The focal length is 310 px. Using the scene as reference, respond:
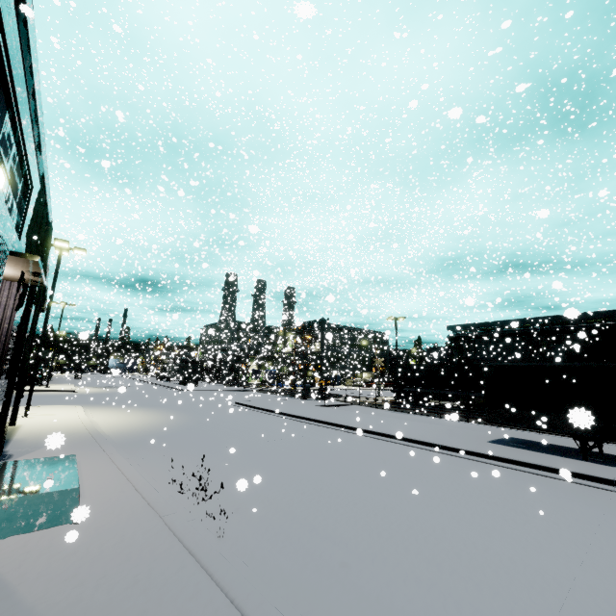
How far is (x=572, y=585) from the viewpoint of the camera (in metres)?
4.89

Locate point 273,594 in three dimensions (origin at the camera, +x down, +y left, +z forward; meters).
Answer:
(4.02, 0.48, 4.33)

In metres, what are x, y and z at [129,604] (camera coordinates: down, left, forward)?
(3.65, 2.19, 3.79)

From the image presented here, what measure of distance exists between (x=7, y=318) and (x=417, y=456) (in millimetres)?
14557

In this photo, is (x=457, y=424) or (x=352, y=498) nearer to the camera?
(x=352, y=498)

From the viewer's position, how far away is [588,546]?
612cm

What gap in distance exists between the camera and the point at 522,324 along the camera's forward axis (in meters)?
39.8

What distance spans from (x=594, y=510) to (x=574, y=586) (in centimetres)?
435

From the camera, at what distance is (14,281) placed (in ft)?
28.8

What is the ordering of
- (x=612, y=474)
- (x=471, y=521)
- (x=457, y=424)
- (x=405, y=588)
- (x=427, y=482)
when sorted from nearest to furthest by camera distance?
(x=405, y=588)
(x=471, y=521)
(x=427, y=482)
(x=612, y=474)
(x=457, y=424)

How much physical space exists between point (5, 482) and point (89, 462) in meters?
2.43

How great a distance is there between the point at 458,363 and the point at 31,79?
49.3 metres

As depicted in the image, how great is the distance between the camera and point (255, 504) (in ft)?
24.2

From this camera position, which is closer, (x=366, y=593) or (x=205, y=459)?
(x=366, y=593)

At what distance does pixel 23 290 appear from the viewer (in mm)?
8875

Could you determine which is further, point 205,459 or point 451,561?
point 205,459

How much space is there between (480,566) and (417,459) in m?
6.96

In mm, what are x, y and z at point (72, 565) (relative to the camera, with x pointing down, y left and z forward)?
(3749, 3426, 4484)

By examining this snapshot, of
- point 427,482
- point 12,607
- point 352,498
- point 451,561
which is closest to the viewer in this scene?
point 12,607

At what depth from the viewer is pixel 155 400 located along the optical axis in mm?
28656

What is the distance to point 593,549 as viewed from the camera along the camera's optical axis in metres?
6.02

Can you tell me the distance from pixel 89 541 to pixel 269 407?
19924mm

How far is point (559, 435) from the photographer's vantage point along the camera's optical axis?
17594 mm
